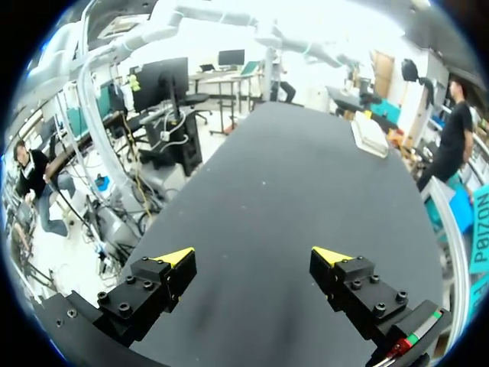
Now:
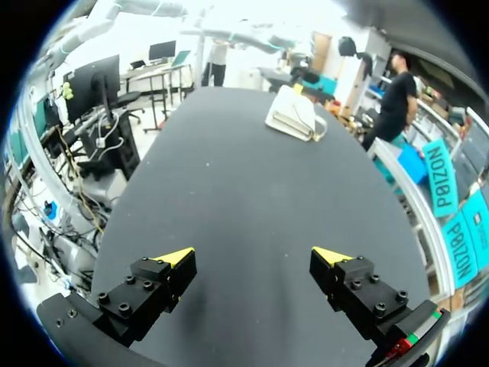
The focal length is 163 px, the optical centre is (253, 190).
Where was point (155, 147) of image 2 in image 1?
[217, 156]
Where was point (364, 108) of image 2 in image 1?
[426, 141]
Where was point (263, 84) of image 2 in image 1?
[330, 104]
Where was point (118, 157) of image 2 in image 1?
[180, 152]
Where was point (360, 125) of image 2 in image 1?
[420, 158]
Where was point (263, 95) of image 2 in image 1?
[327, 119]
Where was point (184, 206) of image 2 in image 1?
[233, 218]
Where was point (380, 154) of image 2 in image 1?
[434, 195]
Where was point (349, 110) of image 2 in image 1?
[411, 141]
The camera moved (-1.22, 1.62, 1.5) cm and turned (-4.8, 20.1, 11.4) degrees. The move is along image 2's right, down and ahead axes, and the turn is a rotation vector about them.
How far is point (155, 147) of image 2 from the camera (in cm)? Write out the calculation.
Same point in image 1: (217, 156)
Lens distortion: too large to triangulate
Depth by eye ≈ 30.8 cm
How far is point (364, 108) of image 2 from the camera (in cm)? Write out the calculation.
Same point in image 1: (426, 141)
Lens distortion: too large to triangulate
Depth by eye ≈ 253.5 cm
